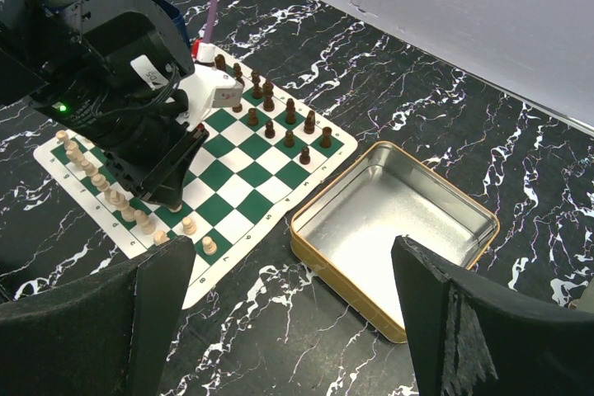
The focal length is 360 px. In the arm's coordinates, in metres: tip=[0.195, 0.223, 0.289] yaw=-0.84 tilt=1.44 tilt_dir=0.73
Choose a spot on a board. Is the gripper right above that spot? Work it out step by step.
Board: at (248, 181)
Where the gripper would land: (295, 356)
Error right in the picture ≈ -0.065 m
Error up in the picture ≈ 0.222 m
Picture right, in the arm's axes = (cos(yaw), sin(yaw)) = (cos(-0.84), sin(-0.84)) = (0.667, -0.745)
Picture up, in the arm's axes = (-sin(yaw), cos(yaw)) = (0.745, 0.667)
Move = error right · picture right + error up · picture up = -0.065 · (0.667, -0.745) + 0.222 · (0.745, 0.667) = (0.122, 0.196) m
New position = tip + move = (0.195, 0.223) + (0.122, 0.196) = (0.317, 0.419) m
Length of the move = √(0.122² + 0.196²) = 0.231 m
Lined up (within 0.02 m)? 0.231 ≥ 0.02, so no
